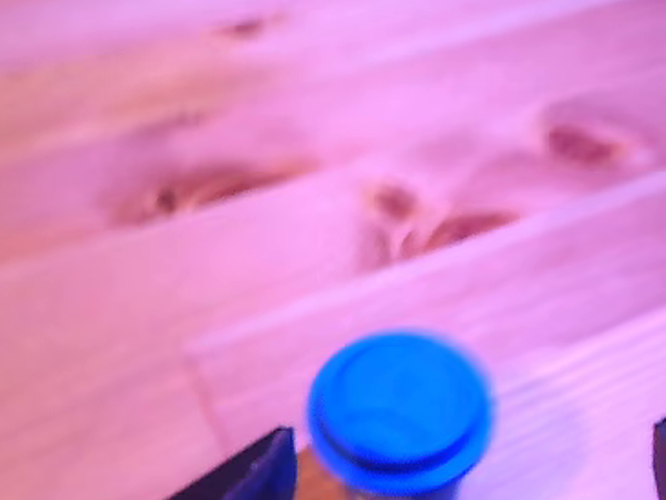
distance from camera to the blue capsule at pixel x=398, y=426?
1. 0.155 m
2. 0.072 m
1
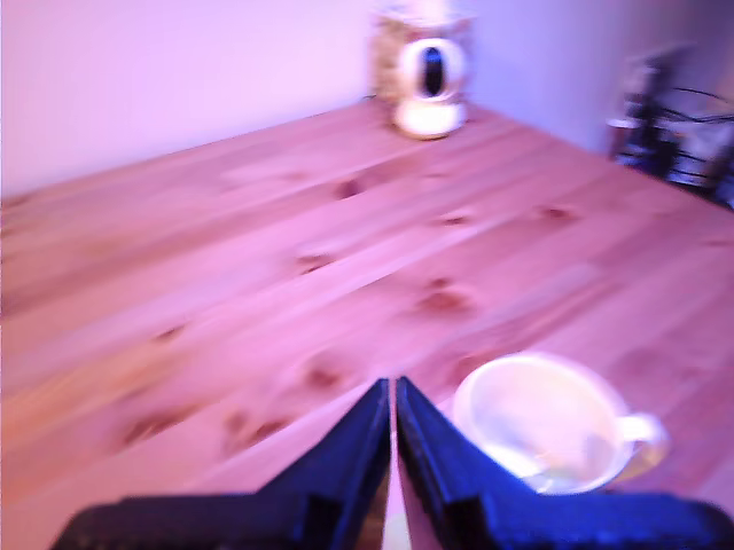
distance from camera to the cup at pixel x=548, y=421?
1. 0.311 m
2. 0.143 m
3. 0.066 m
1
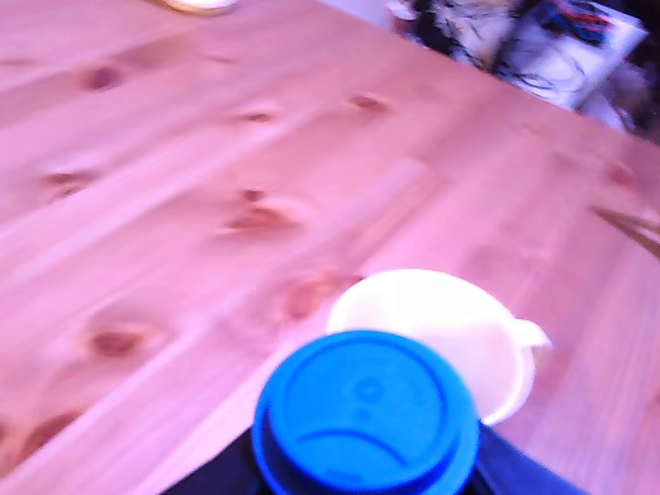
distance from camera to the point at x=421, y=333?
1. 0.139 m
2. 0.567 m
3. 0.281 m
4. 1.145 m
3
